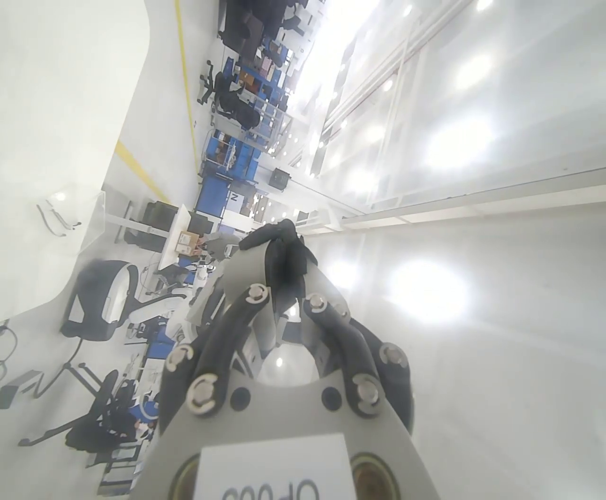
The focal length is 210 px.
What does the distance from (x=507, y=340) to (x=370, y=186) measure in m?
3.917

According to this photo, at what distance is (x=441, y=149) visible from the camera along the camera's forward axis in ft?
13.454

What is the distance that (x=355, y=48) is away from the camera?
5.420 meters

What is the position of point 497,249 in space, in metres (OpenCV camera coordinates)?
(2.768, 0.019, 2.828)

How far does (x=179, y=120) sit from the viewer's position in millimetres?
3114

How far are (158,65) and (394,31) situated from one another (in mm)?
6023

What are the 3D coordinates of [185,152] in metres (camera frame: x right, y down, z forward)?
(-1.996, -1.817, 3.989)

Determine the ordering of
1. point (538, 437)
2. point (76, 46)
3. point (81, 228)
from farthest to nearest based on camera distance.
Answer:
1. point (538, 437)
2. point (81, 228)
3. point (76, 46)

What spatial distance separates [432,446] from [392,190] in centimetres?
458.4

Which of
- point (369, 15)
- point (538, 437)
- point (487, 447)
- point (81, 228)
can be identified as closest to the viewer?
point (81, 228)

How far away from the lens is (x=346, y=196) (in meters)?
6.069

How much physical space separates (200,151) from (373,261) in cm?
504.4

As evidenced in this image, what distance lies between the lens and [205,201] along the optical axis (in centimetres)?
645.4

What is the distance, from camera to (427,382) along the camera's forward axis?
3.219m

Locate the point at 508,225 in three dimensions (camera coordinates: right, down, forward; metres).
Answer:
(2.880, -0.302, 2.801)

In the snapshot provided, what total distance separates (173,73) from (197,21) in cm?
88.1

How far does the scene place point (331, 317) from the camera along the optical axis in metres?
0.089

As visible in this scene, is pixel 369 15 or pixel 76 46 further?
pixel 369 15

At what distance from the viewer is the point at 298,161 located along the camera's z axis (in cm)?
709.8

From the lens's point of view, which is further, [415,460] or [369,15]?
[369,15]

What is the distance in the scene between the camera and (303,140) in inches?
270.13

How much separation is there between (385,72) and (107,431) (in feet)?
27.853

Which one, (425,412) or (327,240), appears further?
(327,240)
